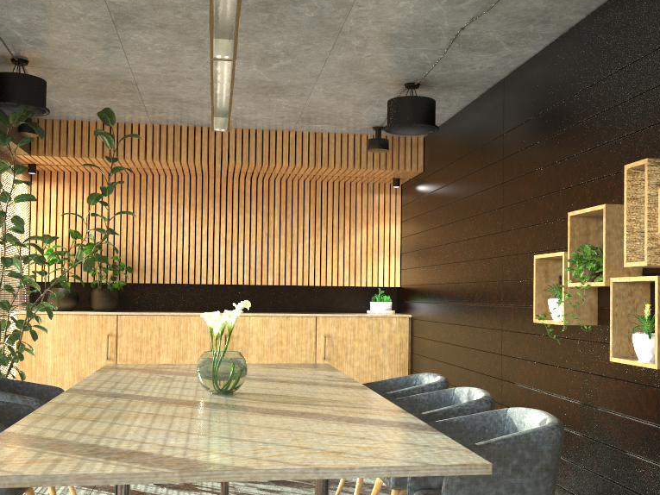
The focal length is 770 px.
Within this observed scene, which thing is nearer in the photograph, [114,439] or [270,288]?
[114,439]

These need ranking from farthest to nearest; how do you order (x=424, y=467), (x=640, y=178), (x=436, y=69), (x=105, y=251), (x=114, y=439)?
(x=105, y=251) > (x=436, y=69) > (x=640, y=178) > (x=114, y=439) > (x=424, y=467)

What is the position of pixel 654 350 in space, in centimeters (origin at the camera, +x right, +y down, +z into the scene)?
(178, 57, 414)

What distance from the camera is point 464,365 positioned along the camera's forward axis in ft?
25.5

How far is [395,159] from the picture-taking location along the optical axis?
9.49m

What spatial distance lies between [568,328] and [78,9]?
13.7 feet

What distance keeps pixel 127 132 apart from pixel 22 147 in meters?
1.15

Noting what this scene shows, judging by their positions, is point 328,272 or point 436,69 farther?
point 328,272

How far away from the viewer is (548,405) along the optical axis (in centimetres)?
579

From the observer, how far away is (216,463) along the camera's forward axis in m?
2.59

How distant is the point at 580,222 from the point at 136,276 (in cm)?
655

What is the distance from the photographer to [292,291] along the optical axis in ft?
34.6

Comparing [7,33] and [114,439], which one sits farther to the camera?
[7,33]

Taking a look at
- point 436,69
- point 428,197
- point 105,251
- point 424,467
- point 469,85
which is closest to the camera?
point 424,467

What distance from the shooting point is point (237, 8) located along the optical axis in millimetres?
3741

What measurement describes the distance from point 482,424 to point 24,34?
456 cm

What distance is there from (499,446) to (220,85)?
9.88ft

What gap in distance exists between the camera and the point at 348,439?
3.05m

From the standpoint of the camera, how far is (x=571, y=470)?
17.6 feet

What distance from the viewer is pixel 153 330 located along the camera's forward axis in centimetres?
945

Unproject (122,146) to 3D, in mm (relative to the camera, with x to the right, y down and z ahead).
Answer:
(-2419, -1177, 9013)

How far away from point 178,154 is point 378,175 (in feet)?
8.43

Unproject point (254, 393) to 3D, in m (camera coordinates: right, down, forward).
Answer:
(-0.44, 0.85, 4.44)
